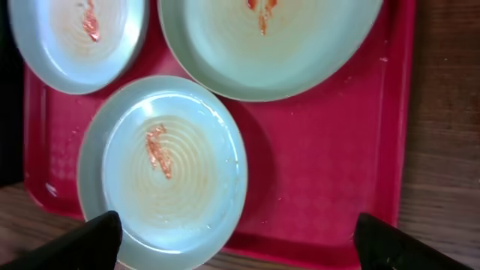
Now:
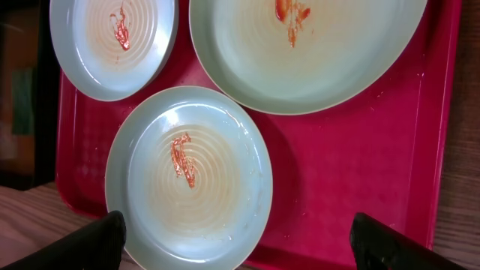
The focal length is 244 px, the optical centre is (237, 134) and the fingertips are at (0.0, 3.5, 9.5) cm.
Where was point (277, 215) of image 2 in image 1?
[254, 201]
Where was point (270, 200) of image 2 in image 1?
[246, 187]
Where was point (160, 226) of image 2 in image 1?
[136, 218]
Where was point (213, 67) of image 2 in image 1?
[186, 56]
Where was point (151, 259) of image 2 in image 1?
[128, 252]
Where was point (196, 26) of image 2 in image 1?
[167, 17]
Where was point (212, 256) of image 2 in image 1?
[189, 245]
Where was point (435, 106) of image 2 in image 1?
[397, 89]
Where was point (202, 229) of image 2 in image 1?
[180, 219]
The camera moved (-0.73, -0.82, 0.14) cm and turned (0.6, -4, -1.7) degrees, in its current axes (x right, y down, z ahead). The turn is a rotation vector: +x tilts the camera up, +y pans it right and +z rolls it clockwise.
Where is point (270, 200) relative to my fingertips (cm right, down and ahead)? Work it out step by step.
Match in image 1: (246, 187)
Lens distortion: small
Without the rotation = (246, 187) rotated by (-0.6, 4, 1.7) degrees = (262, 190)
Shift in y = 190 - 200 = -10 px
Pixels from centre = 190 - 134 = 56 px
Depth = (focal length · move down - pixels from centre · move ahead) / shift = (244 · (-0.82) - 56 · 0.14) / (-10) = (-200.08 - 7.84) / (-10) = -207.92 / (-10) = 20.8 cm
Right of the camera = (x - centre x) · depth / focal length = (270 - 237) · 20.8 / 244 = 2.8 cm
Down from the camera = (y - centre y) · depth / focal length = (200 - 134) · 20.8 / 244 = 5.6 cm
From the fingertips = (right, down, depth) - fingertips = (2.8, 5.6, 20.8) - (0.0, 3.5, 9.5) = (2.8, 2.1, 11.3) cm
Is that point where the fingertips would close? no
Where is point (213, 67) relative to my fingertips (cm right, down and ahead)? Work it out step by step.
Match in image 1: (186, 56)
Lens distortion: small
Without the rotation = (186, 56) rotated by (-0.6, 4, 1.7) degrees = (206, 58)
Shift in y = 58 - 67 = -9 px, too small to triangulate
Depth ≈ 22.9 cm
Right of the camera = (x - centre x) · depth / focal length = (213 - 237) · 22.9 / 244 = -2.3 cm
Down from the camera = (y - centre y) · depth / focal length = (67 - 134) · 22.9 / 244 = -6.3 cm
From the fingertips = (right, down, depth) - fingertips = (-2.3, -6.3, 22.9) - (0.0, 3.5, 9.5) = (-2.3, -9.8, 13.4) cm
Is that point where the fingertips would close? no
